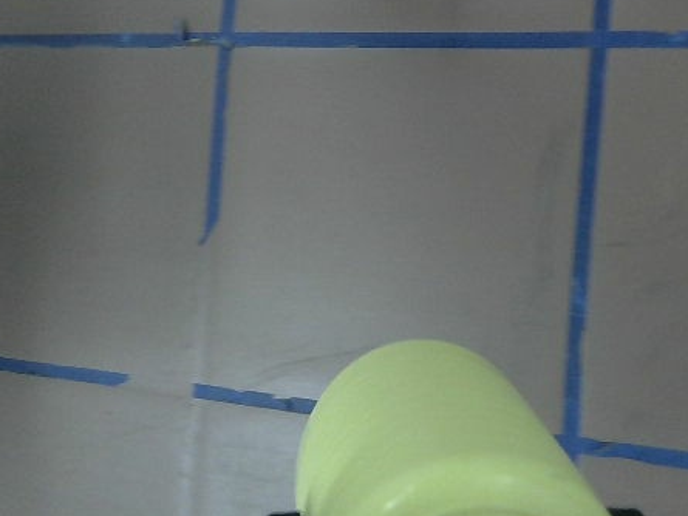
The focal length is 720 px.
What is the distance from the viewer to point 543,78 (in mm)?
424

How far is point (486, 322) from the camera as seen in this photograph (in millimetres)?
431

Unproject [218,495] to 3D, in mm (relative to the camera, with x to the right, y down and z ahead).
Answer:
(-85, 161, 489)

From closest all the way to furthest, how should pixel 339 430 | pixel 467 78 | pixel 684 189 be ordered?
pixel 339 430 < pixel 684 189 < pixel 467 78

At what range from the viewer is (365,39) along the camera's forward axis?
1.522 ft

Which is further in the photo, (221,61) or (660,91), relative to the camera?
(221,61)

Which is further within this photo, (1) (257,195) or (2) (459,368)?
(1) (257,195)

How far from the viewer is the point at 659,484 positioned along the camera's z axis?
1.292 feet

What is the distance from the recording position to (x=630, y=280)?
0.40m

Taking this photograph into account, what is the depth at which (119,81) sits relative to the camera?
1.721ft

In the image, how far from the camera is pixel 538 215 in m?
0.42

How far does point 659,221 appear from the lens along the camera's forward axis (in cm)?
39.9

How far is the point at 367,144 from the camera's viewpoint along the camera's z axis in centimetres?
46.0

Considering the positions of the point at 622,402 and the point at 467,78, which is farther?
the point at 467,78

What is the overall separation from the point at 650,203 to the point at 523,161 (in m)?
0.08

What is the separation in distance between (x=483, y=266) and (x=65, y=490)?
1.127ft

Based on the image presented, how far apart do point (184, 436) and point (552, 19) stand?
1.181ft

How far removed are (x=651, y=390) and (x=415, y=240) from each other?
0.17 metres

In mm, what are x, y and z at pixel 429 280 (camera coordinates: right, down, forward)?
(53, 14, 444)

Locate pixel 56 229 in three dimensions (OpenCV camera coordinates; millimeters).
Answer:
(-208, -20, 540)

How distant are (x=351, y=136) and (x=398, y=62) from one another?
0.05 metres

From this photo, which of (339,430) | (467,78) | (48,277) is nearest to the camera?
(339,430)

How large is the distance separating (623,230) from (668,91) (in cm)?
8.2
